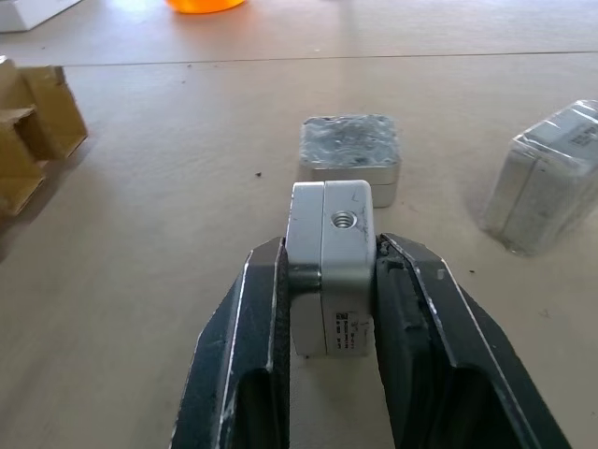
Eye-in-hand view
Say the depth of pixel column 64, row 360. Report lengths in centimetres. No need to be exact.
11 centimeters
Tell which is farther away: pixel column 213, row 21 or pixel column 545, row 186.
pixel column 213, row 21
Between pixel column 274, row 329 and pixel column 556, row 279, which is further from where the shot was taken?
pixel column 556, row 279
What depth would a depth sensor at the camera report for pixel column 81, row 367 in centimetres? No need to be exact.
11 centimeters
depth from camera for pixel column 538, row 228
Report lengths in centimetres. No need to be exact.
12 centimeters
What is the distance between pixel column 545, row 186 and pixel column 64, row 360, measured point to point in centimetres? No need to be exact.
16 centimeters
